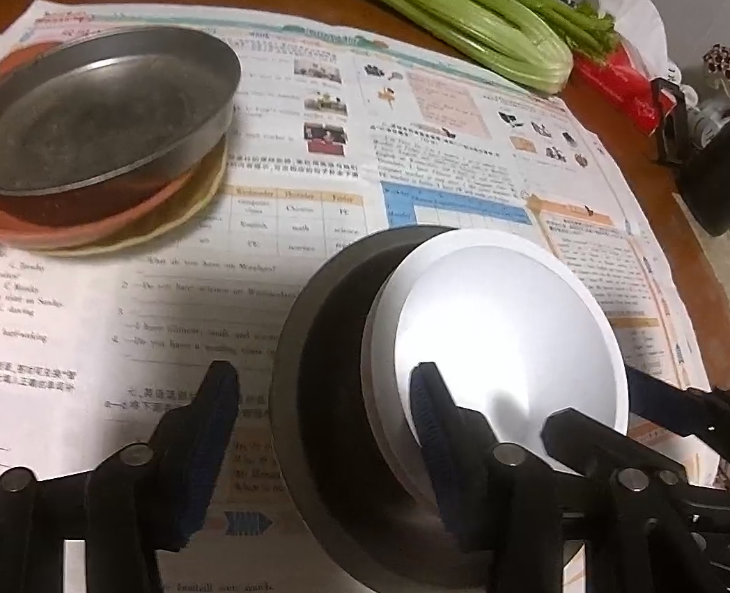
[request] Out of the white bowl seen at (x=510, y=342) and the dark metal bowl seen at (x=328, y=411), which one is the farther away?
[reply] white bowl
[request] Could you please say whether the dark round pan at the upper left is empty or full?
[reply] The dark round pan at the upper left is empty.
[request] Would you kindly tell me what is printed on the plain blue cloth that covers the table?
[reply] The table is actually covered with printed paper sheets showing text and pictures, not a plain blue cloth.
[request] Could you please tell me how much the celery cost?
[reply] I'm afraid the photo can't tell me what the celery cost.
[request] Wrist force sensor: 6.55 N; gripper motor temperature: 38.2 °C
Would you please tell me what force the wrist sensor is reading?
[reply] The wrist force sensor is reading 6.55 N.
